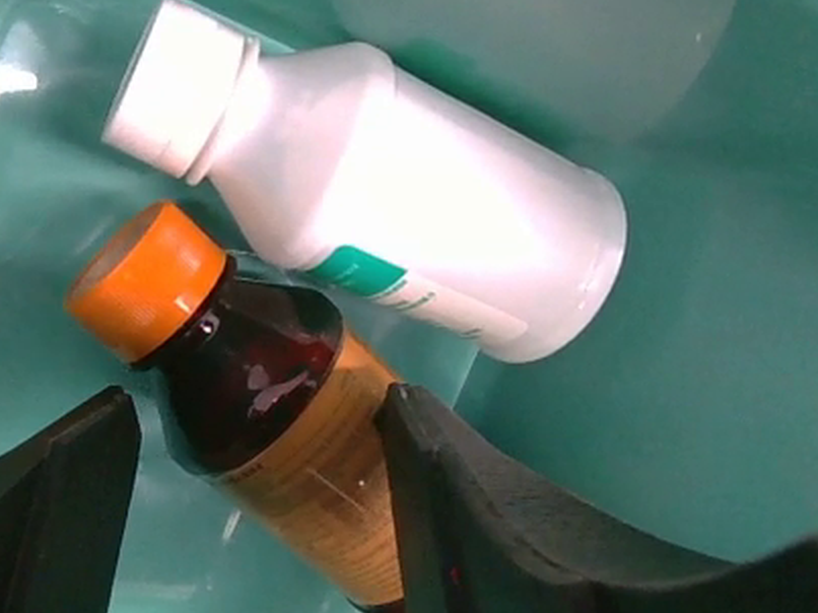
Prompt: How wide does the hand have to open to take the white bottle at (360,179) in millimeters? Tell me briefly.
Response: I'd put it at 40 millimeters.

Prompt: What is the true length of the white bottle at (360,179), not its size in pixels in millimeters? Tell me briefly.
Response: Maybe 99 millimeters.

Prompt: Looking at this photo, what's the depth of the brown bottle at (275,392) in millimeters? Tell me briefly.
Response: 144 millimeters.

